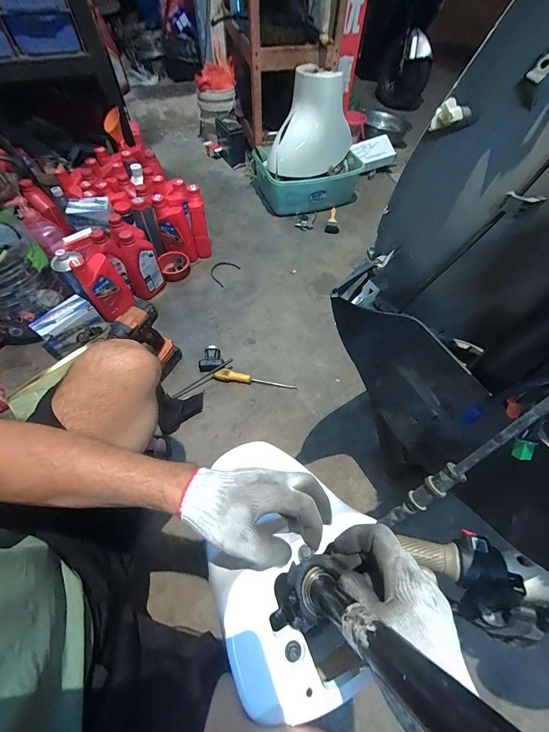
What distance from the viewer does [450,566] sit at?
39.7 centimetres

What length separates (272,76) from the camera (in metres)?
1.25

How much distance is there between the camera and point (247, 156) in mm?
1545

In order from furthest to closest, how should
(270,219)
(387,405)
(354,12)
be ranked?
(354,12) > (270,219) > (387,405)

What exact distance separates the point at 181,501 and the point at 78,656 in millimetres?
200

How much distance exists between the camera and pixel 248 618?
0.872 ft

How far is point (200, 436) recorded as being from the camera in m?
0.80

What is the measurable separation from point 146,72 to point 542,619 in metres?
2.88

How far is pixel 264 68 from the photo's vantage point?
118.3 cm

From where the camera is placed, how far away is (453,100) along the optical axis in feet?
0.78

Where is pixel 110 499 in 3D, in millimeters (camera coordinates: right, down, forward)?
(-174, 142, 306)

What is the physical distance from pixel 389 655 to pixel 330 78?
155.0cm

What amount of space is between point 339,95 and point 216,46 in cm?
100.4

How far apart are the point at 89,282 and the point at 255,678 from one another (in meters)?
0.96

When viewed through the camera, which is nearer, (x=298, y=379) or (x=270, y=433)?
(x=270, y=433)

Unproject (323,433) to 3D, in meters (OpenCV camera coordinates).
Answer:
(0.139, 0.191, 0.813)

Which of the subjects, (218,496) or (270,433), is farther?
(270,433)

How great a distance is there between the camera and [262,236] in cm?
130.6

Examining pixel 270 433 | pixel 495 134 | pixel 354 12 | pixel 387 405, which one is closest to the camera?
pixel 495 134

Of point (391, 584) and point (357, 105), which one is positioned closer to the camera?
point (391, 584)

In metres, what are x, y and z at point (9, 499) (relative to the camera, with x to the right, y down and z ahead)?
(-0.274, 0.138, 0.298)

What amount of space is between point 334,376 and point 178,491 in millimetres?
682

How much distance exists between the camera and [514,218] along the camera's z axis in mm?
296
